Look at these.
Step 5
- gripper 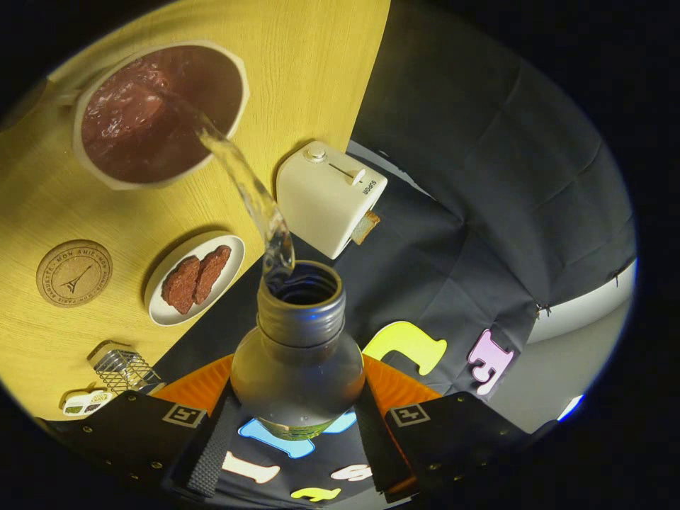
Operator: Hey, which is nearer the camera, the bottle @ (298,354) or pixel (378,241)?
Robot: The bottle @ (298,354)
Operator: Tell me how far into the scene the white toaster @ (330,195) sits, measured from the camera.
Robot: 34.8 centimetres
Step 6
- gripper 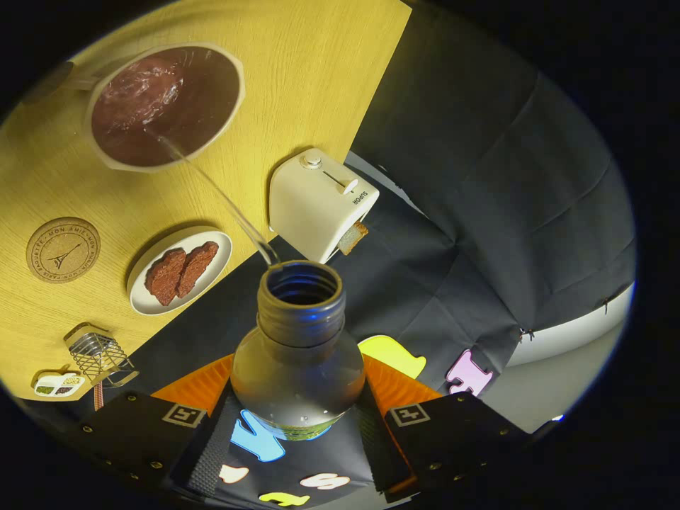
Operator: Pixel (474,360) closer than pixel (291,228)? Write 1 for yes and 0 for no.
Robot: 0
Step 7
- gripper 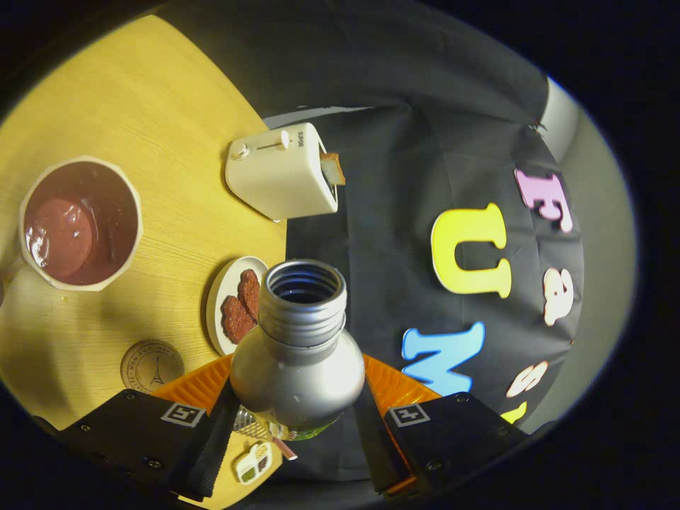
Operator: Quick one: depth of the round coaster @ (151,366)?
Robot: 15.5 centimetres
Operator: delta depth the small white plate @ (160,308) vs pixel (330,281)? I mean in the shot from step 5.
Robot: 16.9 centimetres
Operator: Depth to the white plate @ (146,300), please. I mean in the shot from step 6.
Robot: 26.1 centimetres
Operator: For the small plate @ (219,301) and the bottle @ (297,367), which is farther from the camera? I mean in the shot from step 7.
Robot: The small plate
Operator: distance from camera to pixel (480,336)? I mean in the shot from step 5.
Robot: 81.1 centimetres
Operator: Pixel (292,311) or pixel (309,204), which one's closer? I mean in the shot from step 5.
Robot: Pixel (292,311)
